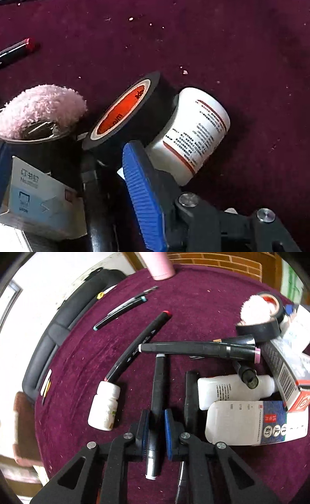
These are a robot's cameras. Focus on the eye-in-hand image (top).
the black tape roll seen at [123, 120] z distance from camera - 13.5 cm
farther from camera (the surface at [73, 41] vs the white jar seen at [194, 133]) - the surface at [73, 41]
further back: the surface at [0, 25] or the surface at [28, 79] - the surface at [0, 25]
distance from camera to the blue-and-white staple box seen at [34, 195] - 12.8 cm
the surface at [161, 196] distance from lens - 8.8 cm
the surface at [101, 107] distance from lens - 19.7 cm
